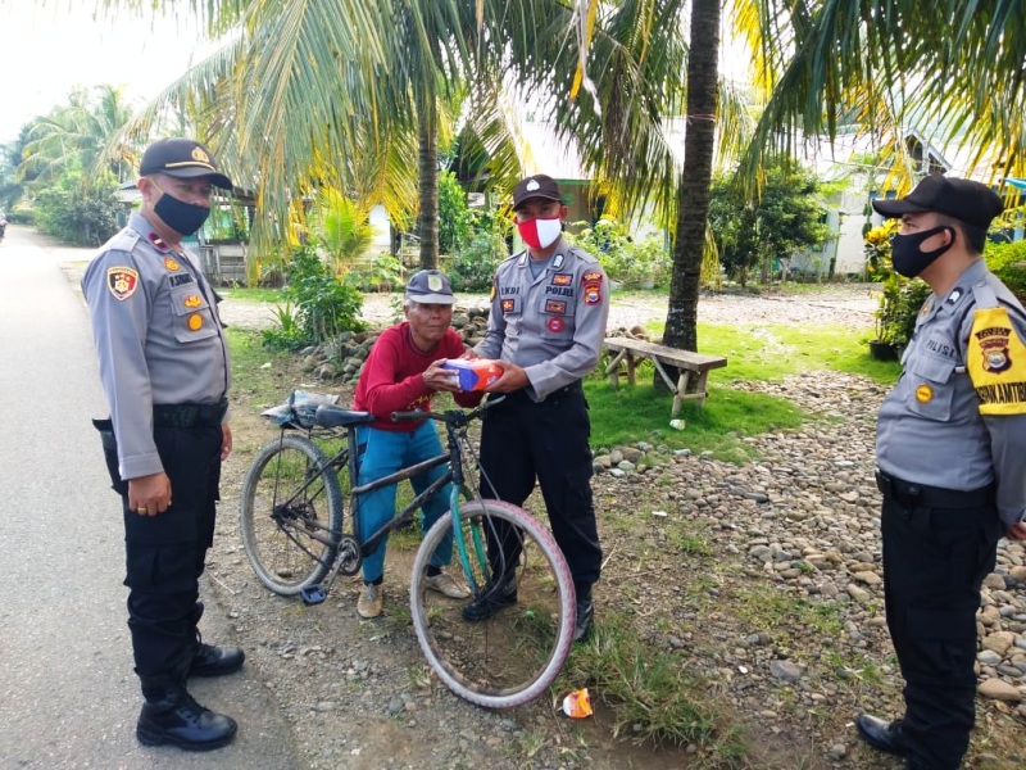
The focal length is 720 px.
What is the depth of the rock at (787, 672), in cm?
300.4
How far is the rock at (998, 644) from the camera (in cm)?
319.3
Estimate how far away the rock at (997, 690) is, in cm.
285.9
